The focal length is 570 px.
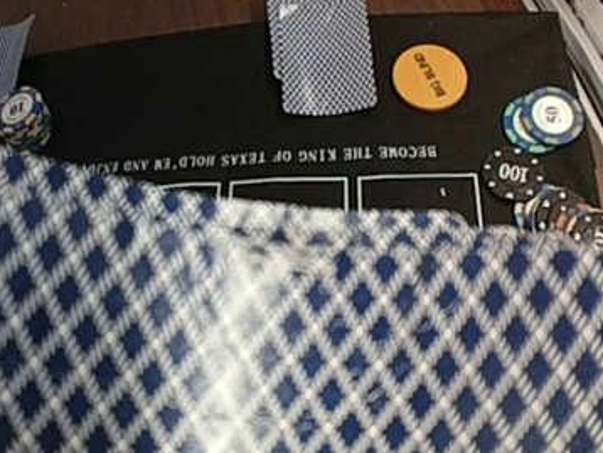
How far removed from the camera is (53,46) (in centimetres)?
42.8

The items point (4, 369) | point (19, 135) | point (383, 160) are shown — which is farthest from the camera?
point (19, 135)

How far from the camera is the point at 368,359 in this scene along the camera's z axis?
0.158 ft

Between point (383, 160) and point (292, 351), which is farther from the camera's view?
point (383, 160)

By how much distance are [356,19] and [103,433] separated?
0.358 meters

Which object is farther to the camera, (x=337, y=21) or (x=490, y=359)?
(x=337, y=21)

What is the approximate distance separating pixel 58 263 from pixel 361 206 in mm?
287

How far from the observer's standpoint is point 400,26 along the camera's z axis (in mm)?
369

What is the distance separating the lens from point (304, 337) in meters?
0.048

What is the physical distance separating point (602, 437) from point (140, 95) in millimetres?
382

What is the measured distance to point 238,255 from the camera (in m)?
0.050

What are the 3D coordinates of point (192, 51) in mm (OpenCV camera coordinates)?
(-77, -127, 390)

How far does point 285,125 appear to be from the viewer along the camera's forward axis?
1.161ft

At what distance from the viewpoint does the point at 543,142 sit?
320 mm

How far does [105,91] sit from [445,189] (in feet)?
0.811

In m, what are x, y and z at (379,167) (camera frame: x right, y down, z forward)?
(0.047, -0.035, 0.334)

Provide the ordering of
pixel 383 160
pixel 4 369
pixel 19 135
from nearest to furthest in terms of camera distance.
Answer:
pixel 4 369
pixel 383 160
pixel 19 135

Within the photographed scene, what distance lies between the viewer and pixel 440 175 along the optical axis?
0.326 metres

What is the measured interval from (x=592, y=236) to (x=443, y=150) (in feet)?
0.334

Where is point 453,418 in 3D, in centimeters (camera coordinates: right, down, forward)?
(1.4, 1.7, 4.7)

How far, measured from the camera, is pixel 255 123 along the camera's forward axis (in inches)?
14.09

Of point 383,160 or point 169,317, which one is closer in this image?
point 169,317
